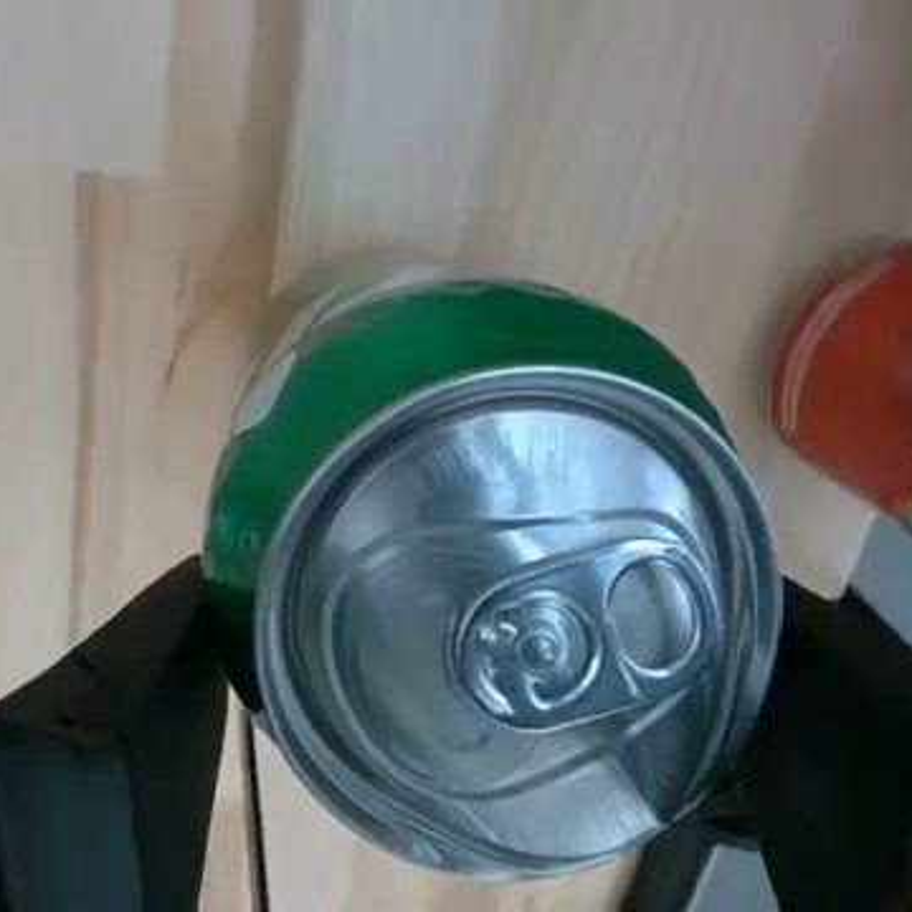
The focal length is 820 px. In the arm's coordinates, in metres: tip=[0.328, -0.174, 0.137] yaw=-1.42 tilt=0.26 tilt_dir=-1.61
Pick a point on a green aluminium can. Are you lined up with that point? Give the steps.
Green aluminium can: pixel (490, 548)
Where the gripper would land: (476, 598)
Gap right in the image ~ -0.007 m
Gap up in the image ~ 0.020 m
Image right, in the arm's axes = (cos(yaw), sin(yaw)) = (cos(-1.42), sin(-1.42)) = (0.150, -0.989)
Image up, in the arm's axes = (-sin(yaw), cos(yaw)) = (0.989, 0.150)
Move = gap right * image right + gap up * image up = -0.007 * (0.150, -0.989) + 0.020 * (0.989, 0.150) = (0.019, 0.010) m
New position = tip + move = (0.328, -0.174) + (0.019, 0.010) = (0.347, -0.164) m
Distance to move = sqrt(0.019**2 + 0.010**2) = 0.021 m
Lined up (within 0.02 m)? 0.021 >= 0.02, so no
